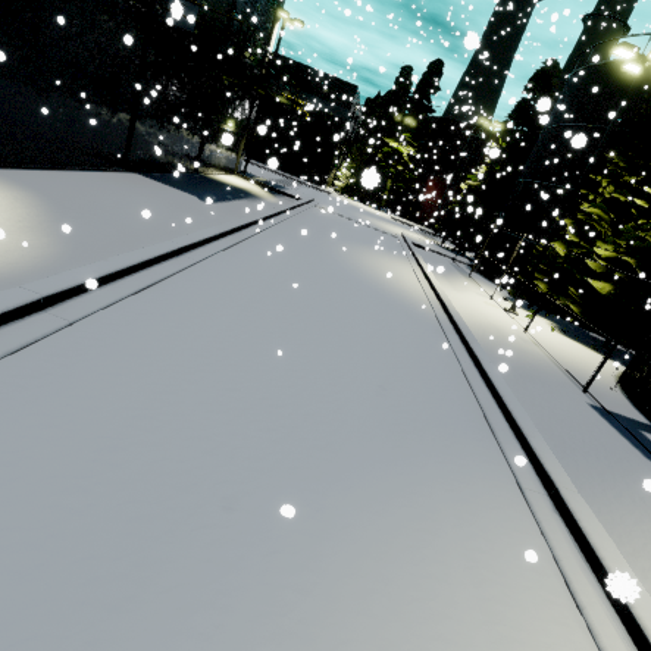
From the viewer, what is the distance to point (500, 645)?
372cm

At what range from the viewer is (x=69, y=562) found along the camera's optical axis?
311cm

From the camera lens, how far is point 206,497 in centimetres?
414

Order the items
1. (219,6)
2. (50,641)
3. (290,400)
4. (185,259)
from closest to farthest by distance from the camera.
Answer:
(50,641), (290,400), (185,259), (219,6)

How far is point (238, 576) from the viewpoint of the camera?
346cm

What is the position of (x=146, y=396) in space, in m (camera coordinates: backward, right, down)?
(-5.33, -2.06, 0.82)

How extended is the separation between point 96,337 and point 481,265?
94.0ft

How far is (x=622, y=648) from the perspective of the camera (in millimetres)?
4060

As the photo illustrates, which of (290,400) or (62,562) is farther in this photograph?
(290,400)

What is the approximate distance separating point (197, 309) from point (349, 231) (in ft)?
68.1

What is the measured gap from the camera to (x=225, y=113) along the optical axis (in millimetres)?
28276

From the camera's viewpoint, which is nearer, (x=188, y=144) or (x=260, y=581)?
(x=260, y=581)

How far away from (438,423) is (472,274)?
79.3ft

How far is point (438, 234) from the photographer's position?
192 ft

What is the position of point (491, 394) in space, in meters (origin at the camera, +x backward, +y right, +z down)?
(-9.57, 3.40, 1.44)

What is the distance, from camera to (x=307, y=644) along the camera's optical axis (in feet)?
10.3

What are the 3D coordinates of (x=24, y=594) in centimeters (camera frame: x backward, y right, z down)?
(-280, -192, 171)

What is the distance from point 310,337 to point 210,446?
4.50 meters

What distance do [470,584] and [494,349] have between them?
1083cm

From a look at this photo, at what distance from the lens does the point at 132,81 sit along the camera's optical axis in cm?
1752

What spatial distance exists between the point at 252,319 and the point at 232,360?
6.68ft

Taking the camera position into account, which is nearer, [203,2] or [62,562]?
[62,562]

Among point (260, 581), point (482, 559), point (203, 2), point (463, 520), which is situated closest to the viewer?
point (260, 581)
